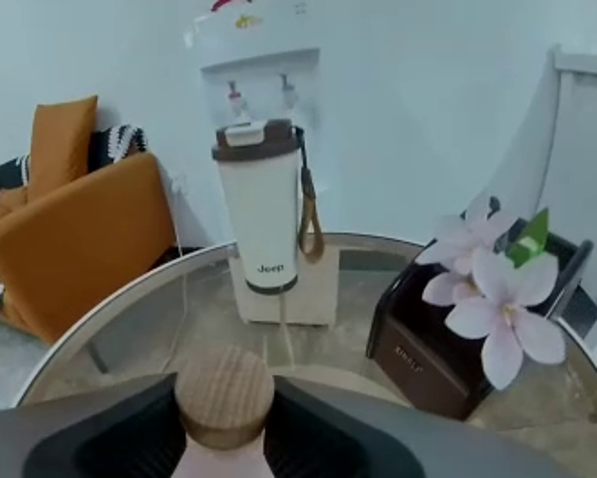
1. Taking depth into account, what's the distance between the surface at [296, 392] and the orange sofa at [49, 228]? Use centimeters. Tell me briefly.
I'd say 73.3 centimetres.
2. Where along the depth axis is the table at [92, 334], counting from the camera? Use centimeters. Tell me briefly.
The table at [92, 334] sits about 27.4 centimetres away.
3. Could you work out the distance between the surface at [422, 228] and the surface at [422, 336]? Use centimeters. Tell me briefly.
Best guess: 86.4 centimetres.
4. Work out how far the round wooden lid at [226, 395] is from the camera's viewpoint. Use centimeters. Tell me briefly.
8.5 centimetres.
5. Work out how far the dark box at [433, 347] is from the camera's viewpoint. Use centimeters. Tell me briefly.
The camera is 17.3 centimetres from the dark box at [433, 347].
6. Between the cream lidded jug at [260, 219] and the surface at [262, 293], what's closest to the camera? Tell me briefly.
The cream lidded jug at [260, 219] is nearer the lens.
